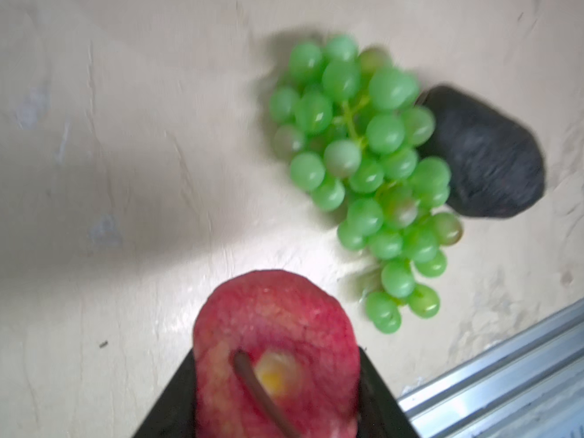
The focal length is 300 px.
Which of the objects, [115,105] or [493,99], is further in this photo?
[493,99]

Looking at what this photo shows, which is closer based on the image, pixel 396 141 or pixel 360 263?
pixel 396 141

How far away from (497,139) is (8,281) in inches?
10.64

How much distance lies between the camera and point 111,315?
0.555 feet

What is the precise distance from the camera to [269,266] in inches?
7.54

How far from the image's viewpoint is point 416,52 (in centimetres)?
19.9

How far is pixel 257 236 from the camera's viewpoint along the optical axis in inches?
7.35

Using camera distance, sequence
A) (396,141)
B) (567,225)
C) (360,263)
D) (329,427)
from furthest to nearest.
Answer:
(567,225)
(360,263)
(396,141)
(329,427)

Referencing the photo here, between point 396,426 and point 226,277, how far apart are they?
13.3 centimetres

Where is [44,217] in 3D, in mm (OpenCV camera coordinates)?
(-133, -1, 152)

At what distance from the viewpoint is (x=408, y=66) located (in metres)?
0.20

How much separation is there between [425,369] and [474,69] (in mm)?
209

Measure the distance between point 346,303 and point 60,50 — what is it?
0.718 ft

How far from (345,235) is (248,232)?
59 mm

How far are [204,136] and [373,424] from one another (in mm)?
149

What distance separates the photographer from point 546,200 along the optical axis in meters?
0.25

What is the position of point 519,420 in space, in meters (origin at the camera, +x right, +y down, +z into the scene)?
(0.186, 0.153, 0.268)

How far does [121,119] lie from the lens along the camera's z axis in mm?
156

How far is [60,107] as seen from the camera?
0.15 m

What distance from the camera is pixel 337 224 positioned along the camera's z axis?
0.20 metres

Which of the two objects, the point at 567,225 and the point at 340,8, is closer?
the point at 340,8

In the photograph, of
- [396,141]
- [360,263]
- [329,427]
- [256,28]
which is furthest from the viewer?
[360,263]

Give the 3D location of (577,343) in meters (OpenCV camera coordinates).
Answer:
(0.245, 0.098, 0.279)
